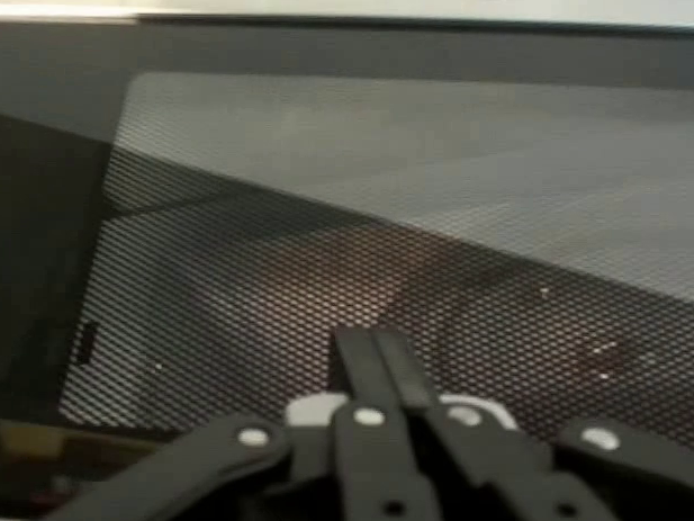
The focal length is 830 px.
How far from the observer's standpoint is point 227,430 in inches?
4.66

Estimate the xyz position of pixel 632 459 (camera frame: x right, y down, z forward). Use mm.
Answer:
(39, 28, 121)

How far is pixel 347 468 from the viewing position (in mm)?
107

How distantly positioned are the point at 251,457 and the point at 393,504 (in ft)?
0.079

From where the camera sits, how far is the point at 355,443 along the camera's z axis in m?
0.118

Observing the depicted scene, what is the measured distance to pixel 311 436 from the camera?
12.9 centimetres

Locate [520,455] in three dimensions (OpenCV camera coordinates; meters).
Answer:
(0.024, 0.028, 0.121)

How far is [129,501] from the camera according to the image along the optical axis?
0.100 metres

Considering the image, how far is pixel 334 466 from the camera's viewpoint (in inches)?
4.35

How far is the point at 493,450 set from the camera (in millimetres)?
121

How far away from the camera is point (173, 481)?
106mm

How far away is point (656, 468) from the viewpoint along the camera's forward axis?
0.391 ft

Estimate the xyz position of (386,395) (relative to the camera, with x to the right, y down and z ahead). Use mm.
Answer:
(6, 23, 140)
